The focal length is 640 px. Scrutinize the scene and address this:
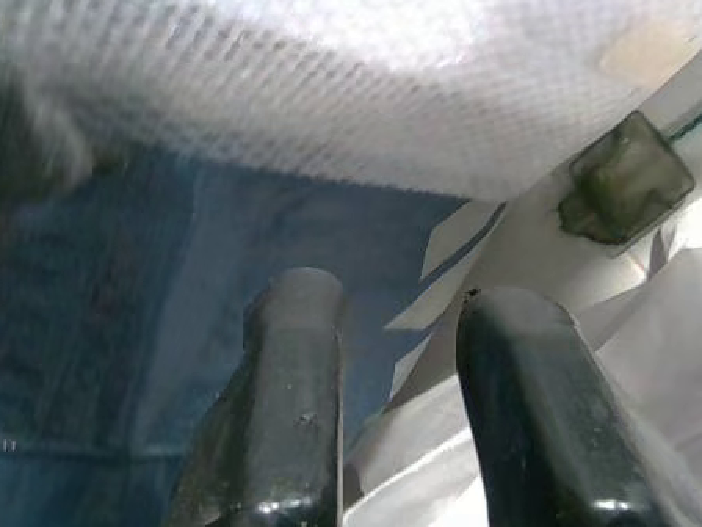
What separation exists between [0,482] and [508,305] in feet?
1.175

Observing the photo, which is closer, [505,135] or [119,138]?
[119,138]

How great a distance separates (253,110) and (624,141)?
1.167ft

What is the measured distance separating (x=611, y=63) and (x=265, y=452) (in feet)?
1.059

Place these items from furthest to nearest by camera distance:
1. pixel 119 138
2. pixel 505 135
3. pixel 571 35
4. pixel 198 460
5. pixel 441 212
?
pixel 441 212 > pixel 505 135 > pixel 571 35 > pixel 119 138 > pixel 198 460

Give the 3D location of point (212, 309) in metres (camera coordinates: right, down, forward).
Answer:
(-0.075, 0.025, 0.342)

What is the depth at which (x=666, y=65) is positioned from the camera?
34.8 centimetres

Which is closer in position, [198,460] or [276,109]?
[198,460]

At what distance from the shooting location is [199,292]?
12.95 inches

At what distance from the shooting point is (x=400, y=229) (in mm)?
390

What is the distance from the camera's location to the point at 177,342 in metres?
0.343

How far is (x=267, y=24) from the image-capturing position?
22.1 centimetres

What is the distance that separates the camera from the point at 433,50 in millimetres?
261

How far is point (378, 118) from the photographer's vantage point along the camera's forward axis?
28.5cm

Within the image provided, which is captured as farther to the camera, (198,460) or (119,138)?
(119,138)

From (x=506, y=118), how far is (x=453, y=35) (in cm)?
8.2

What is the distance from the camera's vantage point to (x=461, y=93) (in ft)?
0.963

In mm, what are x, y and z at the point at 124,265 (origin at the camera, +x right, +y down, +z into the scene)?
(-106, 1, 296)

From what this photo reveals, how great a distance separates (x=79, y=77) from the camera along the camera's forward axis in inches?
8.54

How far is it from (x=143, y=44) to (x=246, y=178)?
8.6 cm

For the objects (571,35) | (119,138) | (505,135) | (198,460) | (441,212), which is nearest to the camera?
(198,460)

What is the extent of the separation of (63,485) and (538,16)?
0.359m

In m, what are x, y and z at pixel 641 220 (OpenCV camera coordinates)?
(0.224, -0.033, 0.489)
